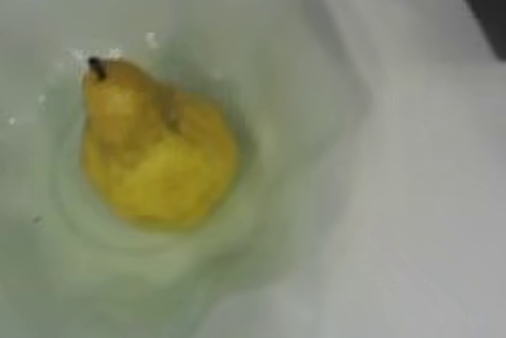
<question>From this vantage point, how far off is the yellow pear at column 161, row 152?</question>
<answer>around 41.7 centimeters</answer>
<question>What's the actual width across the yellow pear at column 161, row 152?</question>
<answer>around 7.1 centimeters</answer>
